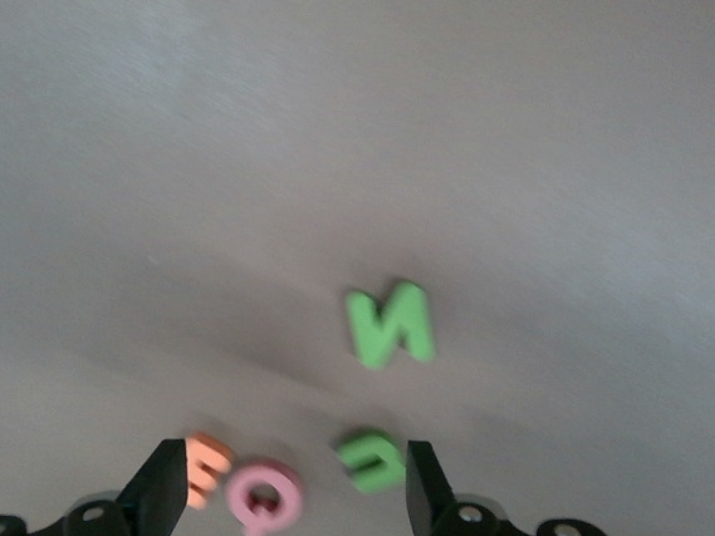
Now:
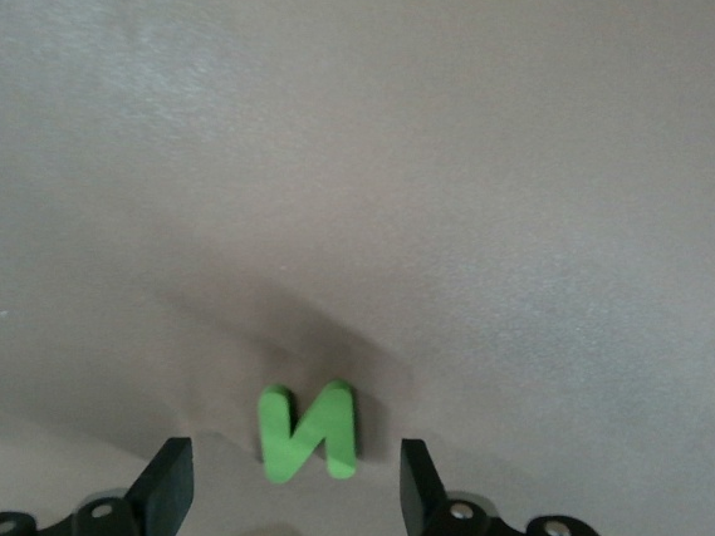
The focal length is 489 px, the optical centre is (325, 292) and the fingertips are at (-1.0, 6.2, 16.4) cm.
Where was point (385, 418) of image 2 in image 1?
[455, 313]
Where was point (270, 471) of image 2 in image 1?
[365, 357]
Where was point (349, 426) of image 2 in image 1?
[427, 321]
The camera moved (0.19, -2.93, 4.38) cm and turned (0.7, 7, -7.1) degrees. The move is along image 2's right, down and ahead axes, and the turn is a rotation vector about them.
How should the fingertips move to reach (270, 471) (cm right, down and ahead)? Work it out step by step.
Same point in image 1: (365, 357)
Lens distortion: small
Without the rotation = (365, 357) rotated by (-0.7, -7, 7.1) degrees = (297, 364)
Parallax in y = 364 - 471 = -107 px
Pixels from centre = 364 - 292 = 72 px
Depth = (focal length * move down - pixels from centre * move ahead) / parallax = (489 * (-2.93) - 72 * 4.38) / (-107) = (-1432.77 - 315.36) / (-107) = -1748.13 / (-107) = 16.3 cm
Right of the camera = (x - centre x) * depth / focal length = (270 - 325) * 16.3 / 489 = -1.8 cm
Down from the camera = (y - centre y) * depth / focal length = (471 - 292) * 16.3 / 489 = 6.0 cm
Offset = (right, down, depth) - fingertips = (-1.8, 6.0, 16.3) - (-1.0, 6.2, 16.4) = (-0.8, -0.2, -0.1) cm
Between the fingers? yes
